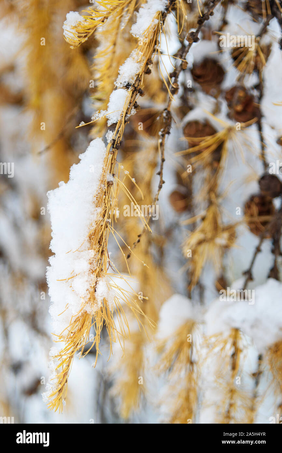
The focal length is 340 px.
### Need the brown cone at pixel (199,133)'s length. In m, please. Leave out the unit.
0.027

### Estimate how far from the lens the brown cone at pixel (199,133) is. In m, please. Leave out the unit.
0.189

